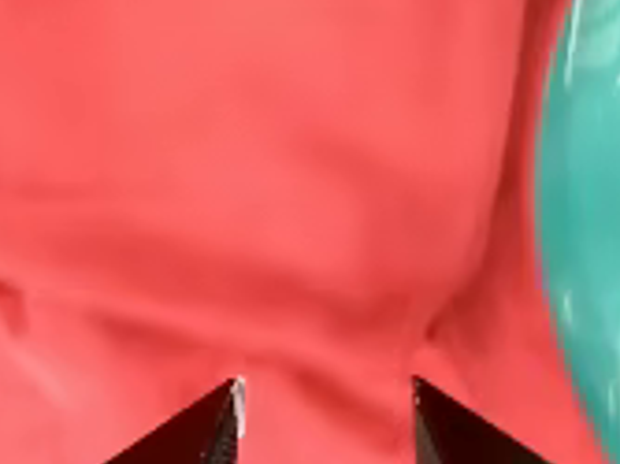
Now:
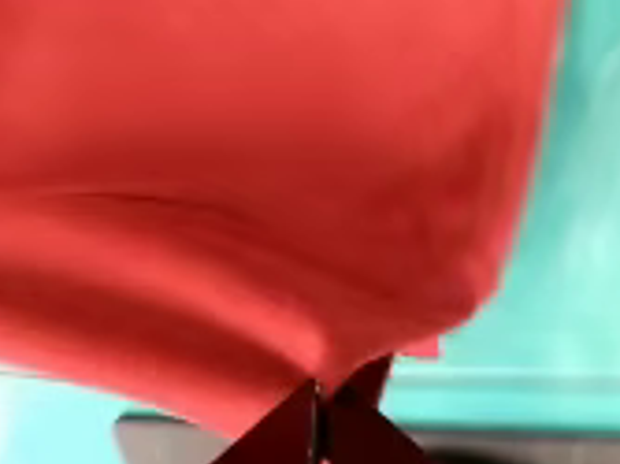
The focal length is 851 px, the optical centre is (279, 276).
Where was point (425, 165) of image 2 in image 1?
out of view
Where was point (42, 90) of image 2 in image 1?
out of view
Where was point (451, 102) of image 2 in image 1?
out of view
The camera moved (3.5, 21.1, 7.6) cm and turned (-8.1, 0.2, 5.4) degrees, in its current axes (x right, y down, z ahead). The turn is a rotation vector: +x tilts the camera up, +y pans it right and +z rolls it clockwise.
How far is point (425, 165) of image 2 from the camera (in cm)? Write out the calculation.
Match in image 1: out of view, so can't triangulate
Estimated depth: about 24.1 cm
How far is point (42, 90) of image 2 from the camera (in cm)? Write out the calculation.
Match in image 1: out of view, so can't triangulate
Estimated depth: about 25.3 cm
